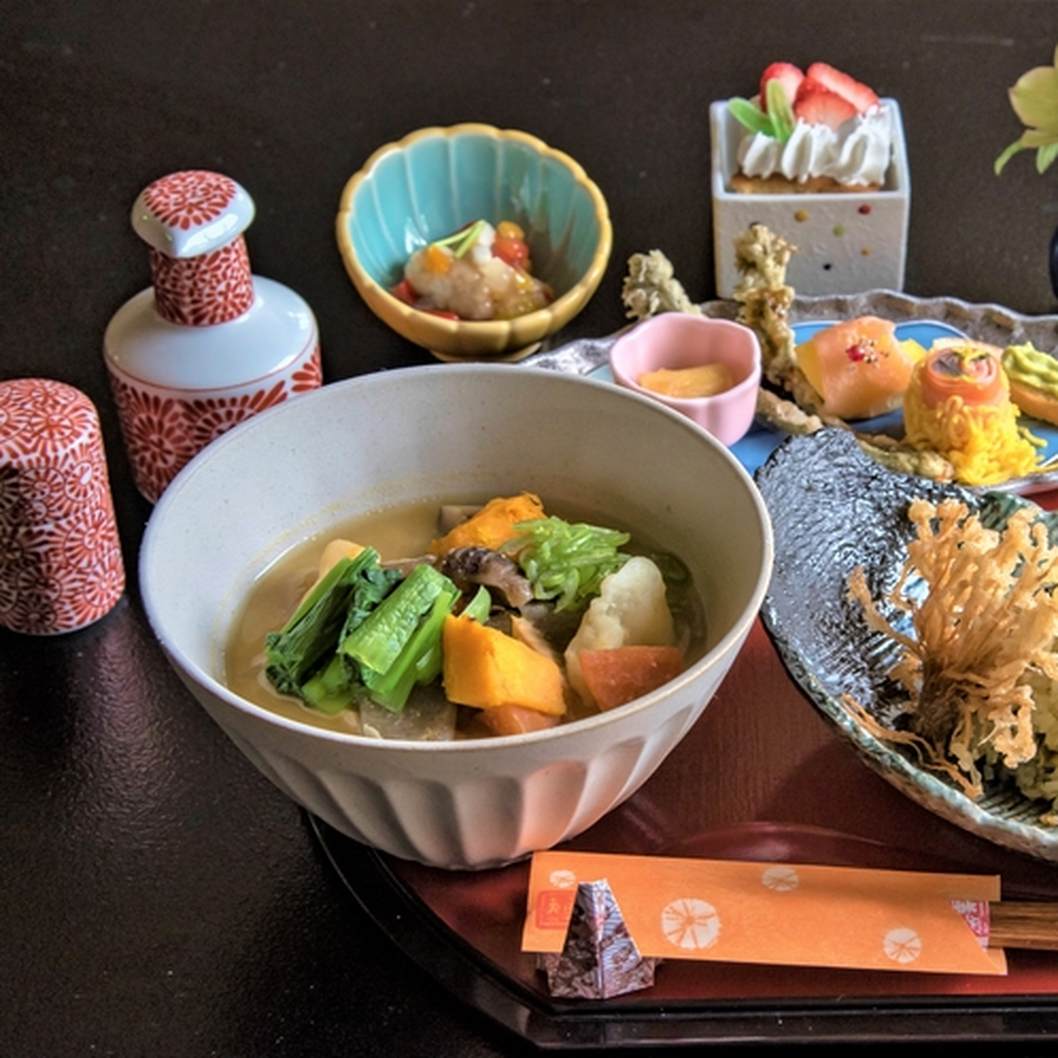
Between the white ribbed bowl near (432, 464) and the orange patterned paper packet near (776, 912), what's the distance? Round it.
17 cm
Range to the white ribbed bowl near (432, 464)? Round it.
71 cm
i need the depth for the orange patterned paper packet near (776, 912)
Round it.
65 cm
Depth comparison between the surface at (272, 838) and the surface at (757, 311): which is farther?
The surface at (757, 311)
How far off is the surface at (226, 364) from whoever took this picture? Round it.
77 cm
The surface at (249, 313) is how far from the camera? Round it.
78 cm
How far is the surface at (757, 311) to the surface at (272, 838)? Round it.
26 cm
